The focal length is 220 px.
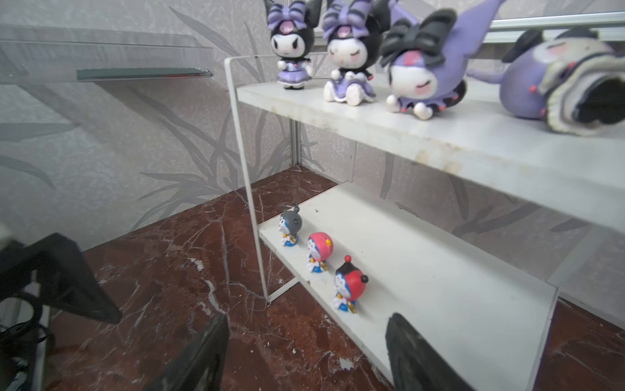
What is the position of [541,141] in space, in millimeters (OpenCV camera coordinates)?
(96, -21, 89)

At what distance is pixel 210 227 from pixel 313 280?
1.371 ft

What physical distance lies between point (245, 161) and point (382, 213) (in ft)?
0.70

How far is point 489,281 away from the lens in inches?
9.36

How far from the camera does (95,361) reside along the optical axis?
1.087 feet

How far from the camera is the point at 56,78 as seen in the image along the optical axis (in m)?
0.40

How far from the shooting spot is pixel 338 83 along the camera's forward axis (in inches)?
5.88

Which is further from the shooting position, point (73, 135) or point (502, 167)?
point (73, 135)

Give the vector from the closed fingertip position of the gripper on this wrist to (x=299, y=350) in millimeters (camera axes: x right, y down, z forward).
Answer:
(-7, 170, 244)

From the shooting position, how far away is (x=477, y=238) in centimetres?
50.9

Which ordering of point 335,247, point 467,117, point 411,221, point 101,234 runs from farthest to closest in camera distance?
point 101,234 → point 411,221 → point 335,247 → point 467,117

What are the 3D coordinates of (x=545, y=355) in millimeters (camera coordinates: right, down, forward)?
(357, 218, 325)

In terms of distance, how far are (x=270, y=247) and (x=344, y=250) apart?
0.319ft

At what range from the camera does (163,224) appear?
587 millimetres

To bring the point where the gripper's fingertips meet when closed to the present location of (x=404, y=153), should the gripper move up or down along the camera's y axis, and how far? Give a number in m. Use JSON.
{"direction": "up", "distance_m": 0.070}

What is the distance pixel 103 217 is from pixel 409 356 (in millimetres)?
748

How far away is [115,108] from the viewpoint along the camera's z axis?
511mm

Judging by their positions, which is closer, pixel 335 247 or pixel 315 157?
pixel 335 247

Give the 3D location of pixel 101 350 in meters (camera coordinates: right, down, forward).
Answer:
(-0.318, 0.225, 0.343)

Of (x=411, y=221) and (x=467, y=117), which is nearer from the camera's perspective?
(x=467, y=117)

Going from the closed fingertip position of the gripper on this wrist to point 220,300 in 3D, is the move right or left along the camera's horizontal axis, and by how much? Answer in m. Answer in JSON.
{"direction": "left", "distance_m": 0.154}

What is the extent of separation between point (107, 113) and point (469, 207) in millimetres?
854

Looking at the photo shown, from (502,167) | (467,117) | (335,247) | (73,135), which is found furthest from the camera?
(73,135)

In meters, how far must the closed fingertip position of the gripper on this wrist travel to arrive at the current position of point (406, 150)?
0.09

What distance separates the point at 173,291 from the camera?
424mm

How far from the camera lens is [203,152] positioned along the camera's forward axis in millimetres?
679

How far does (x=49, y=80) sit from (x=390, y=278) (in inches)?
25.05
